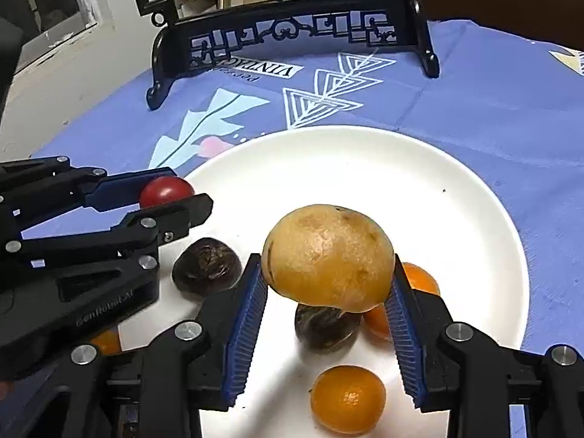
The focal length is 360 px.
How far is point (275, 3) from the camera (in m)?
0.435
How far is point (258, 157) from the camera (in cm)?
29.0
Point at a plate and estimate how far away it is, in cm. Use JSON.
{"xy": [445, 221], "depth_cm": 24.0}
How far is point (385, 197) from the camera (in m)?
0.267
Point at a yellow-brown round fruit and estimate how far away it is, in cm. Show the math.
Pixel: (324, 255)
Edges: (264, 246), (393, 267)
Size in pixels = √((393 − 264)² + (267 − 246)²) = 131 px
Real size ≈ 3.8 cm
Depth = focal length × real size / size in pixels = 360 × 3.8 / 131 = 10.4 cm
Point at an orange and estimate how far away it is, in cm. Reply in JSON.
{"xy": [347, 396], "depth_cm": 14.0}
